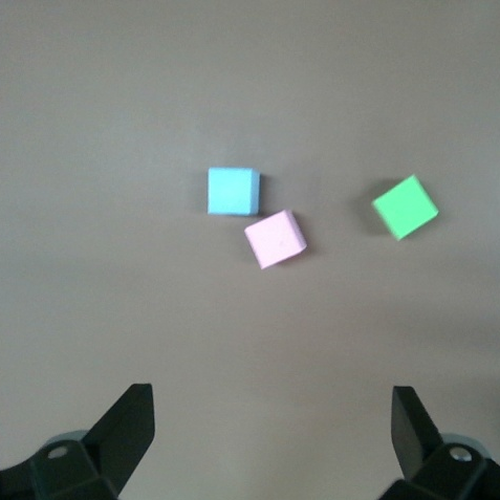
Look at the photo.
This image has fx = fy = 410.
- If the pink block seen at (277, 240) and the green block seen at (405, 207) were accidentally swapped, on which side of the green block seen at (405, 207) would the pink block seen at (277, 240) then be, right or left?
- Right.
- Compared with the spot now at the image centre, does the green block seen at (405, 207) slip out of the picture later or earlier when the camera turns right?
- Later.
